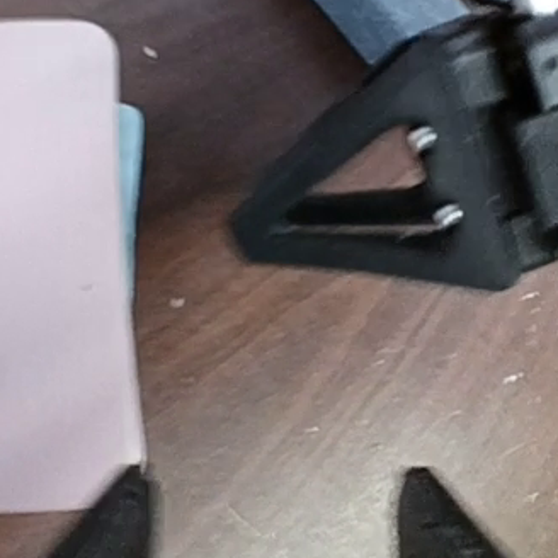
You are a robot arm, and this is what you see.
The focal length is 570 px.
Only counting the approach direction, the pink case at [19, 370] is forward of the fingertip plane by 4.9 cm.
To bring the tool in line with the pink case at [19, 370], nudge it left.
